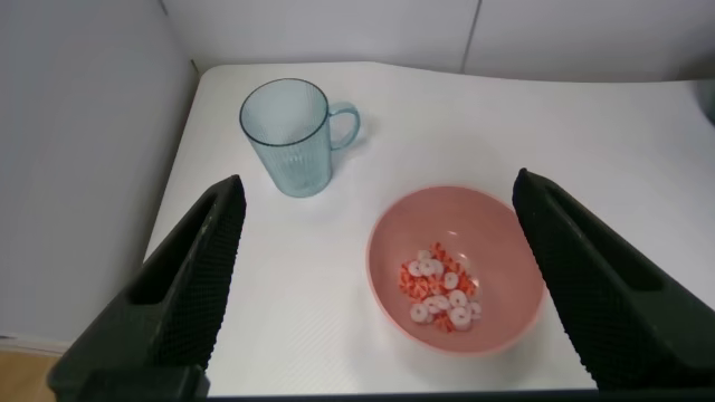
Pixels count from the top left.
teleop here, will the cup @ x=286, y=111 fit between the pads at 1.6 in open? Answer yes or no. No
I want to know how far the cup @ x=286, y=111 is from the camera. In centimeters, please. Approx. 38.7 cm
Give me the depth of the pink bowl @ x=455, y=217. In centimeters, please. Approx. 35.7 cm
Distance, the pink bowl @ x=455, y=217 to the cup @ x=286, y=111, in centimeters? Approx. 20.8 cm
